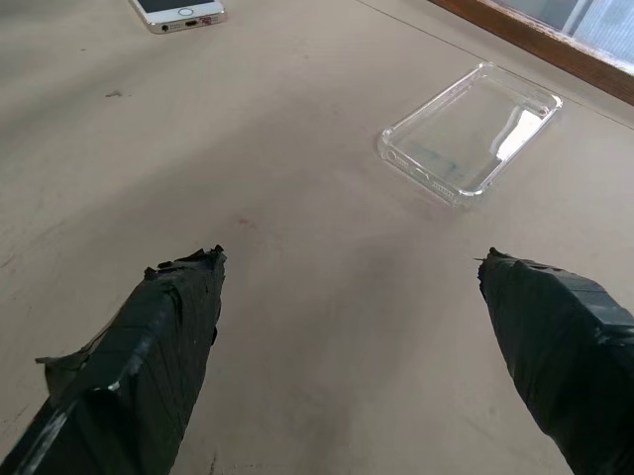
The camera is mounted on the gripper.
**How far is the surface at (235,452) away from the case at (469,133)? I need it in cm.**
19.8 centimetres

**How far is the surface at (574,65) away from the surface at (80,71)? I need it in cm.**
33.1 centimetres

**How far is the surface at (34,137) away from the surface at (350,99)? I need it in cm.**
17.3 centimetres

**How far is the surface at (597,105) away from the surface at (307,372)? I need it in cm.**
26.5 centimetres

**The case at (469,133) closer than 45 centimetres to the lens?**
Yes

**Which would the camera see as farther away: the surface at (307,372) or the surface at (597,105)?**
The surface at (597,105)

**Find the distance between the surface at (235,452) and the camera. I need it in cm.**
11.8 centimetres

